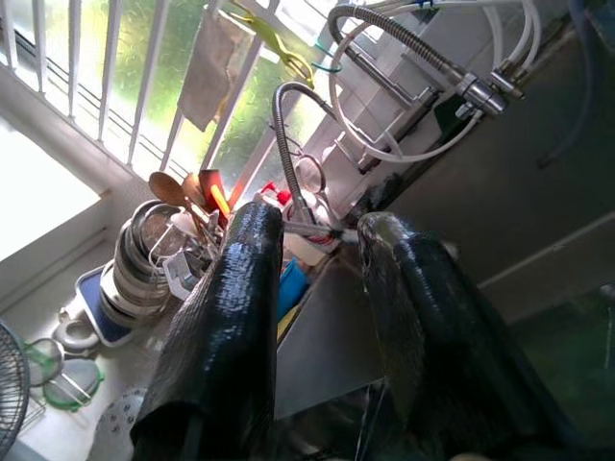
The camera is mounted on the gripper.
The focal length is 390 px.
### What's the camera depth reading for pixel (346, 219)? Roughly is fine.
30 inches.

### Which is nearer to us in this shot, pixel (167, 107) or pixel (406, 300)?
Pixel (406, 300).

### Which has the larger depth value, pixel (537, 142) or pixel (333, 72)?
Pixel (333, 72).

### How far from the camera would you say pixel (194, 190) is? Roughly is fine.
34 inches.

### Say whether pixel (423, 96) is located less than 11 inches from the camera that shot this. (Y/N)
N.

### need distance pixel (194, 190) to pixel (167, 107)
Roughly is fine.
8 inches.

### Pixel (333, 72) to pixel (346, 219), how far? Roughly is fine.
11 inches.

